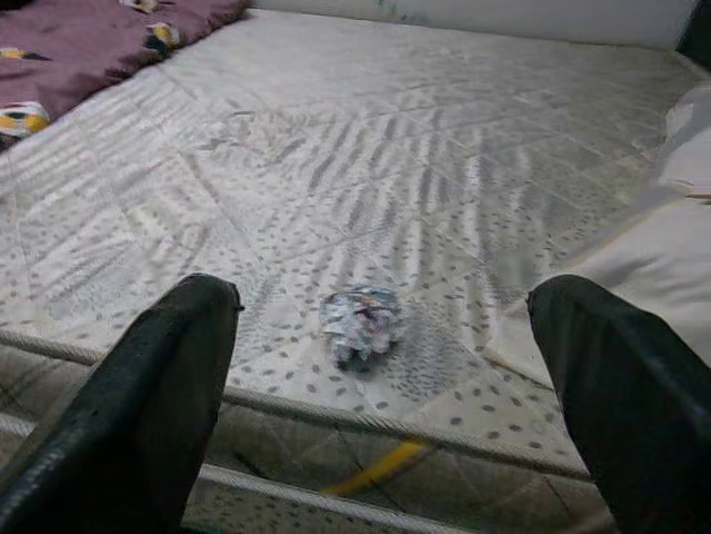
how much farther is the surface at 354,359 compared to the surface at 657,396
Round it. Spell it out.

Twenty-nine centimetres.

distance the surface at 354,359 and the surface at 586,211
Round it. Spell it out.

Thirty-eight centimetres.

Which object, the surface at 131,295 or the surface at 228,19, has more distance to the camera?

The surface at 228,19.

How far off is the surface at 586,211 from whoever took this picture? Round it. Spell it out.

Fifty-six centimetres.

